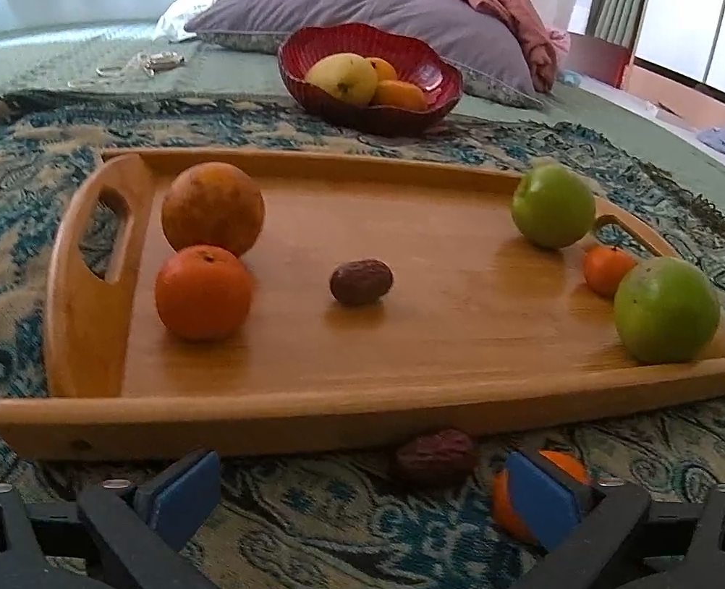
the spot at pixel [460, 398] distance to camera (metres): 0.188
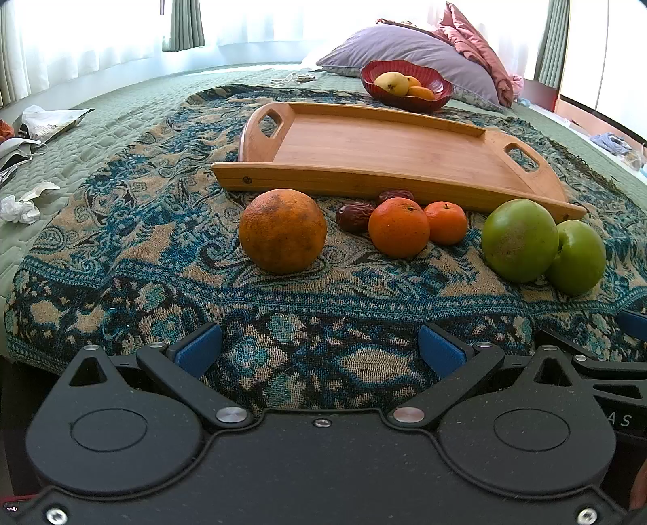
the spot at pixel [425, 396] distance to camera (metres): 0.065
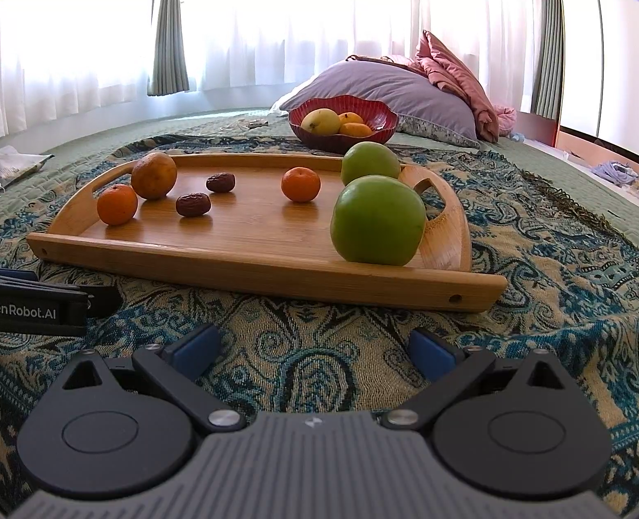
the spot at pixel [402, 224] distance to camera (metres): 0.160
